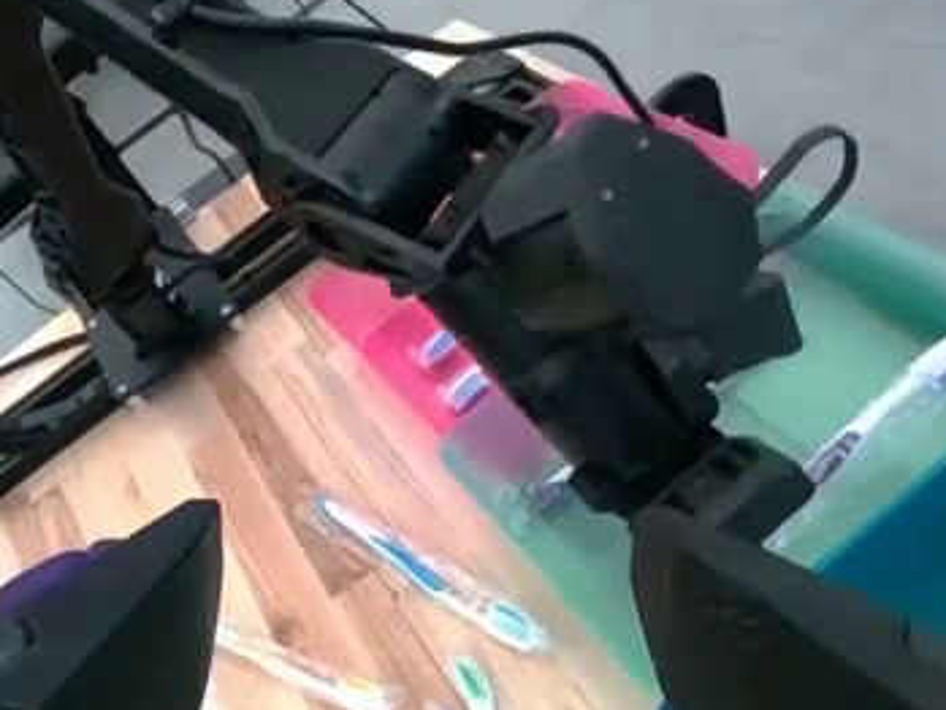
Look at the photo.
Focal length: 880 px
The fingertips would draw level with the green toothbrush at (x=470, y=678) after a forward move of 29.2 centimeters.
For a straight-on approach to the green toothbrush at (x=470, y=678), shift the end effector 5.5 centimeters to the right and 25.6 centimeters down.
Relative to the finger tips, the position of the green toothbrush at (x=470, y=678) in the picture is lower.
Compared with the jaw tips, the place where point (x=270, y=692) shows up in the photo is lower.
